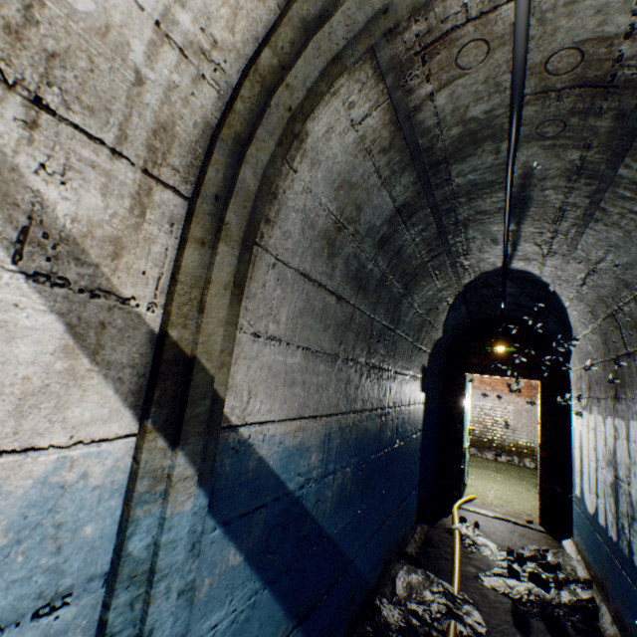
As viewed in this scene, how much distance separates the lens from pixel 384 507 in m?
2.74

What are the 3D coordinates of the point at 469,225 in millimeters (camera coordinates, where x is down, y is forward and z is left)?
(-697, 2387, -1130)

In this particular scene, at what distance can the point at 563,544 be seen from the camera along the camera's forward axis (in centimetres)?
409

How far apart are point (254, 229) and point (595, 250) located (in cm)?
239

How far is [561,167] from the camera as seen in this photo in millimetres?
1690

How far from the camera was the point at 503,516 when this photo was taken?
4855 millimetres

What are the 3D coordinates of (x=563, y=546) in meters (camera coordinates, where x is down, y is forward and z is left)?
(2.91, 4.06, -3.13)

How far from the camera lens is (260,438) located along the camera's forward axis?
1.27m

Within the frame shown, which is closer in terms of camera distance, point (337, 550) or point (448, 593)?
point (337, 550)

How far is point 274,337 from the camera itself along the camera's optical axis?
1.33m

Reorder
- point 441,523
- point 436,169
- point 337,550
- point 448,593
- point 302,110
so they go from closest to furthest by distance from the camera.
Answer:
point 302,110 → point 436,169 → point 337,550 → point 448,593 → point 441,523

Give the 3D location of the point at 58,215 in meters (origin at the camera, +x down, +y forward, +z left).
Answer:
(-0.22, 0.67, 0.55)

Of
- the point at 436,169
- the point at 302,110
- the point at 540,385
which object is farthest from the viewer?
the point at 540,385

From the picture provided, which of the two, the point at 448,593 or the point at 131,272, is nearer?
the point at 131,272

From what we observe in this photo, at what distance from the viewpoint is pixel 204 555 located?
3.40 feet

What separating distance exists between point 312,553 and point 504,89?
2350 millimetres

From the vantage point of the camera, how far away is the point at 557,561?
11.1ft

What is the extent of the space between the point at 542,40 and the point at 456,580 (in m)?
3.96

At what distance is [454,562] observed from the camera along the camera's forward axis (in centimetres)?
331

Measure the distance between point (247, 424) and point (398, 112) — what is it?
141cm

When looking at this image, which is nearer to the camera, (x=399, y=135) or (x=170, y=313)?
(x=170, y=313)

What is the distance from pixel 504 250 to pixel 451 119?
145cm

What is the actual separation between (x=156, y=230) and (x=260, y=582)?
139cm
